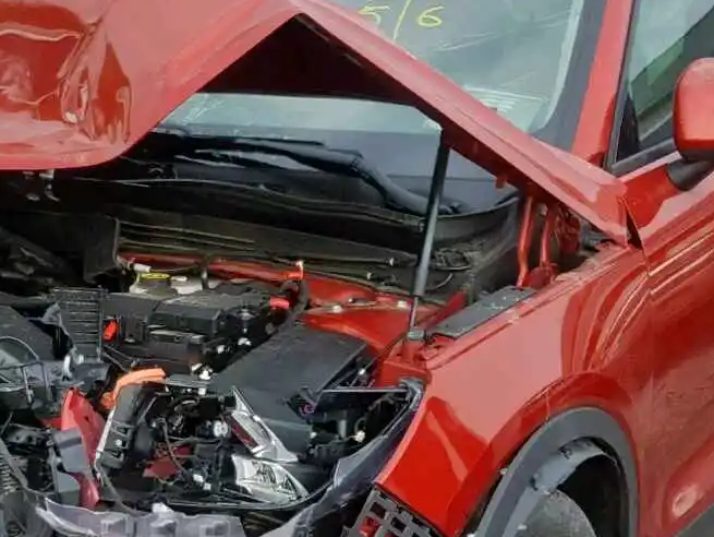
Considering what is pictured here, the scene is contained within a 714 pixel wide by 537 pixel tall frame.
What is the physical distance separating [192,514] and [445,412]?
1.49 ft

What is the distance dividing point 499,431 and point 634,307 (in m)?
0.65

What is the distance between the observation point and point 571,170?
305cm

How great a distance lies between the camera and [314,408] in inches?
98.3

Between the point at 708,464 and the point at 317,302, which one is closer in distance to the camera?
the point at 317,302

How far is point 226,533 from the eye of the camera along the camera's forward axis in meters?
2.21

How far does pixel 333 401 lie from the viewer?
2535 millimetres

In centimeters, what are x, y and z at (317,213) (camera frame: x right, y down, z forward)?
(-8, -11, 313)

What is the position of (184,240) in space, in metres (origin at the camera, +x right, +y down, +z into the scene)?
(-0.36, -0.06, 3.24)

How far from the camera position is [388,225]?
10.1ft

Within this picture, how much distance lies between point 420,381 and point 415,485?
0.20 metres

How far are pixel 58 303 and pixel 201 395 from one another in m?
0.50

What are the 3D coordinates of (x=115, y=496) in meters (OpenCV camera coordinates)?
(-0.36, 0.34, 2.27)

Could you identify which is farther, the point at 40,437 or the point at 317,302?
the point at 317,302

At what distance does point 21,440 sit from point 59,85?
0.64 m

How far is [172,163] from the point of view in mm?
3371

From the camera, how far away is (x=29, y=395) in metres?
2.45

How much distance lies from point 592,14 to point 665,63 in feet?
0.87

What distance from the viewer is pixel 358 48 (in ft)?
8.55

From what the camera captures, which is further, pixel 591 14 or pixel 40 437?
pixel 591 14

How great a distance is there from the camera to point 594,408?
2.92 m

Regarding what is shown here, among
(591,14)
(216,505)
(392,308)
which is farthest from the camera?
(591,14)

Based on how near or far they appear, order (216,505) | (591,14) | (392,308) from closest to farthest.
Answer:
(216,505) < (392,308) < (591,14)
